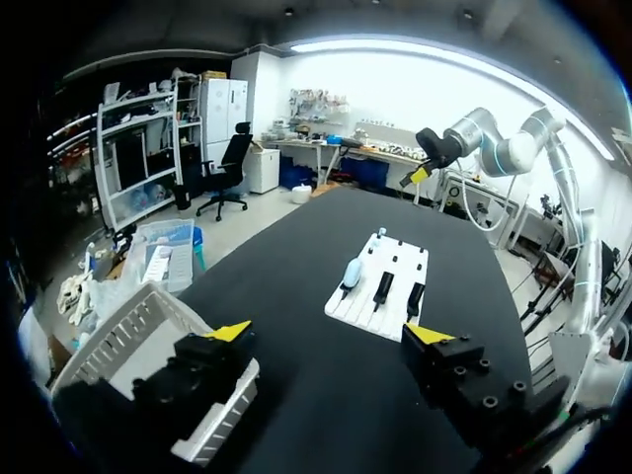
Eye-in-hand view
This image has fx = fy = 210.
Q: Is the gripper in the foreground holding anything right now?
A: No, its yellow-tipped fingers are open with nothing between them.
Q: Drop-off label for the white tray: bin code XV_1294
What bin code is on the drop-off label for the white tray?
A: The bin code is XV_1294.
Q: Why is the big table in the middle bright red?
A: It's not red, it's black.
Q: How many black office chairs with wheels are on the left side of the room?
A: There is one black office chair.
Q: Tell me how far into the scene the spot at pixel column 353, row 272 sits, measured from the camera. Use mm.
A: ~342 mm
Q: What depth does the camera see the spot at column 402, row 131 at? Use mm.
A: ~2599 mm
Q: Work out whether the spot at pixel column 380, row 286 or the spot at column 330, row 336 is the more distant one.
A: the spot at pixel column 380, row 286
